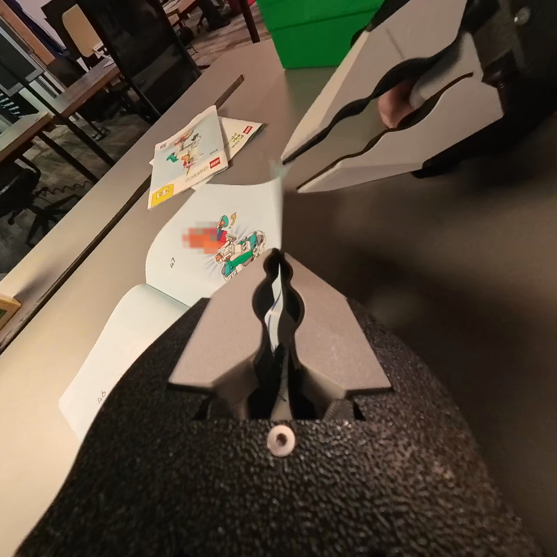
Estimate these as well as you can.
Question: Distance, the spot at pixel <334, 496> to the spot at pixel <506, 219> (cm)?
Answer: About 18.8 cm

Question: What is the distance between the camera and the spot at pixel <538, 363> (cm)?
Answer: About 11.2 cm

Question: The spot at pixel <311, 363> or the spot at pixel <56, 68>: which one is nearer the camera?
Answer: The spot at pixel <311, 363>

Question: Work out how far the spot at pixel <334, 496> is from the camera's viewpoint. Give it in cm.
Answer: About 4.2 cm

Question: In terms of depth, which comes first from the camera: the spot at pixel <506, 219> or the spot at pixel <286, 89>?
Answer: The spot at pixel <506, 219>

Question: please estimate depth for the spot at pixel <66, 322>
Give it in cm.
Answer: About 26.3 cm

